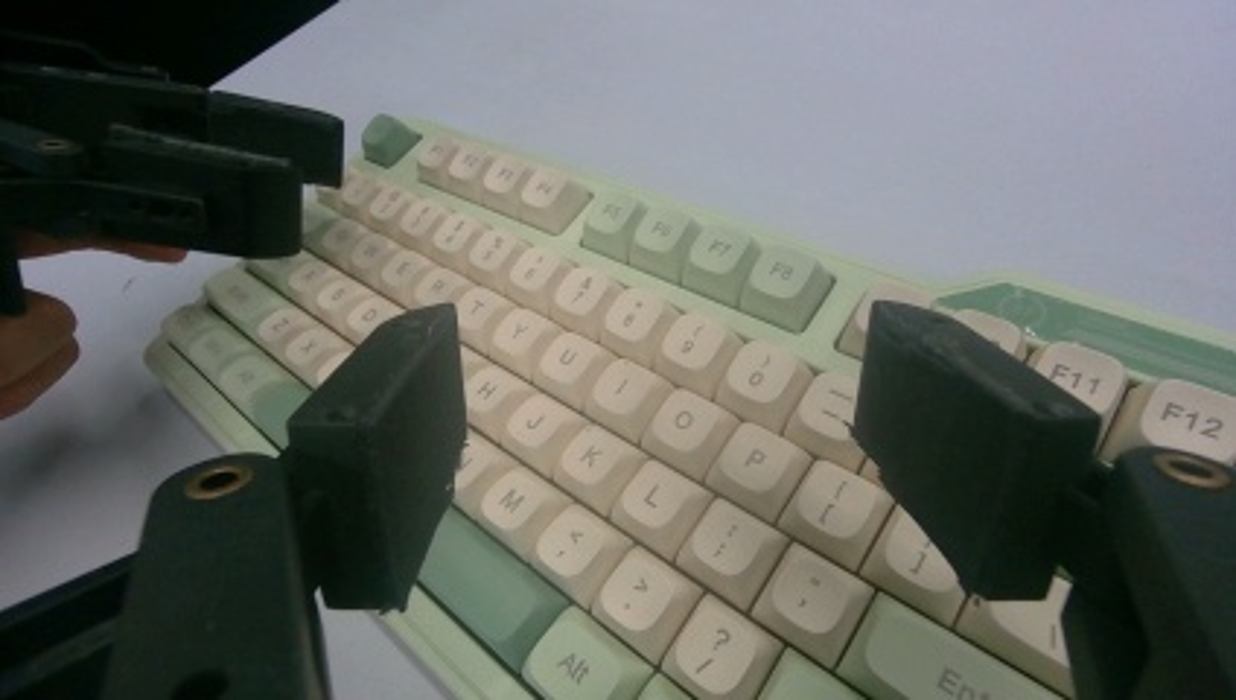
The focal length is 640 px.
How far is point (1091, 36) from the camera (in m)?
0.244
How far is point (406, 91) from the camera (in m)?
0.351
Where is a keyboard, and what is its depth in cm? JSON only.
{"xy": [680, 555], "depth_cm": 13.4}
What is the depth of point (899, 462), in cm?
8.9
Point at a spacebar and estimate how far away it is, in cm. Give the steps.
Pixel: (497, 593)
Edges: (460, 619), (511, 556)
Span in pixels = sqrt((511 - 460)^2 + (619 - 556)^2) = 81 px
Actual span ≈ 1.7 cm
Distance from the camera = focal length * actual span / span in pixels = 640 * 1.7 / 81 = 13.4 cm
